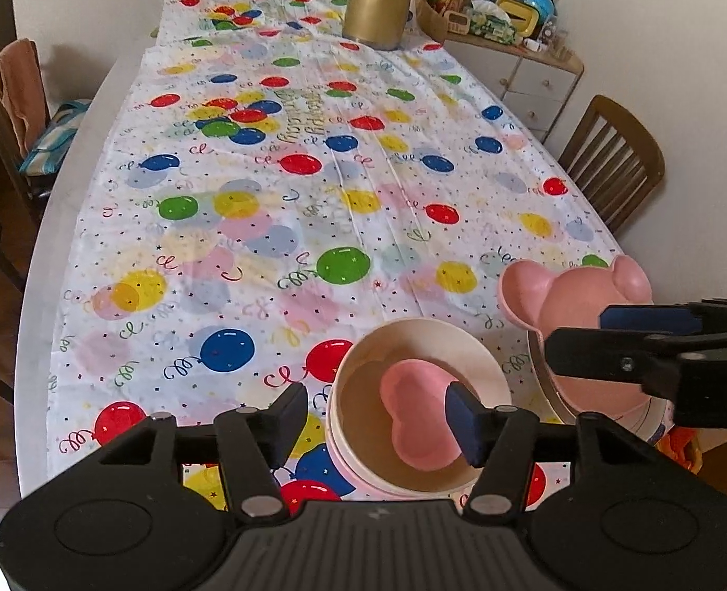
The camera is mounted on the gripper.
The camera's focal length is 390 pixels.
point [645, 65] depth (from camera) ... 0.821 m
closer to camera (the balloon-print tablecloth seen at [303, 184] vs point [408, 466]) ... Point [408, 466]
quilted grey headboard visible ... 0
the cream round bowl or point [646, 220] in front ... The cream round bowl
